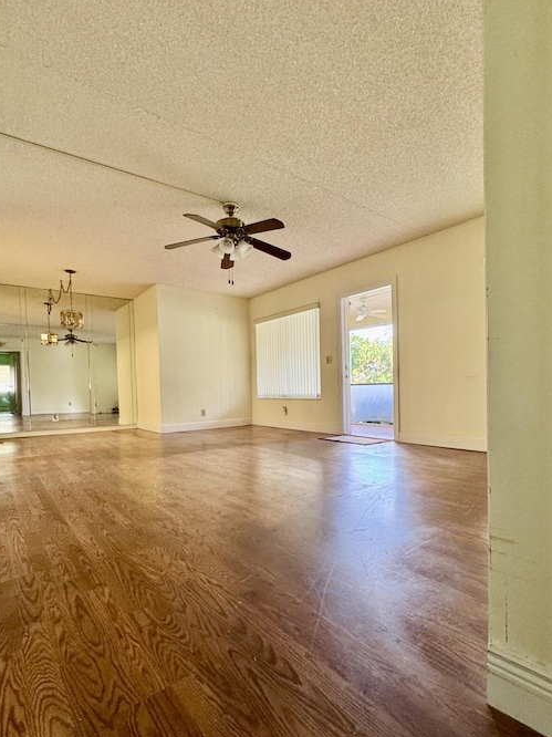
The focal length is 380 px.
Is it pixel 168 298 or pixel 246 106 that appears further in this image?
pixel 168 298

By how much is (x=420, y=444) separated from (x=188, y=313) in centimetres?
469

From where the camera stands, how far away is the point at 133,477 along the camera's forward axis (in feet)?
11.1

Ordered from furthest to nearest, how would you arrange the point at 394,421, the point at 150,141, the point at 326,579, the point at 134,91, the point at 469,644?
the point at 394,421
the point at 150,141
the point at 134,91
the point at 326,579
the point at 469,644

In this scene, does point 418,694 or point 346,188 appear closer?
point 418,694

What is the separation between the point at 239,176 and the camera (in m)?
3.45

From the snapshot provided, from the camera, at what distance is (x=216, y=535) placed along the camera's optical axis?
6.33ft

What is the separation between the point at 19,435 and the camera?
21.9 feet

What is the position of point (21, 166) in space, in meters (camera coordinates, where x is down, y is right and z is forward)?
(-1.55, -1.96, 3.29)

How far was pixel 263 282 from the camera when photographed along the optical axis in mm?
6832

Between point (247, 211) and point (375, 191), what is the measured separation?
132 centimetres

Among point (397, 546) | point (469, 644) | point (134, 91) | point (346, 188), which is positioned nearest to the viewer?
point (469, 644)

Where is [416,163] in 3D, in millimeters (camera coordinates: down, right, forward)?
(-1647, 1155, 3161)

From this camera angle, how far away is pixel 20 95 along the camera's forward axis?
99.6 inches

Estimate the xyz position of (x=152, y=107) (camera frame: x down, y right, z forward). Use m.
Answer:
(-1.60, -0.75, 2.59)

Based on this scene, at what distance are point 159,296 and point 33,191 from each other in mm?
3218

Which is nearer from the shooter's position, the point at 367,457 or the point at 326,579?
the point at 326,579

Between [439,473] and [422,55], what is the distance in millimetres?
2820

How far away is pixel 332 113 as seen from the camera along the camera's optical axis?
2596mm

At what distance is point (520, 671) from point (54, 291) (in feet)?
27.2

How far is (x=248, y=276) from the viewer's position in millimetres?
6433

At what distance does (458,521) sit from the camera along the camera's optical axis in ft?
6.38

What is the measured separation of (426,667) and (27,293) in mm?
8524
